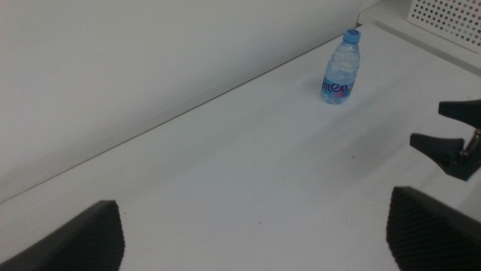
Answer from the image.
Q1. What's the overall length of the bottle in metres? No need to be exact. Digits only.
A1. 0.15

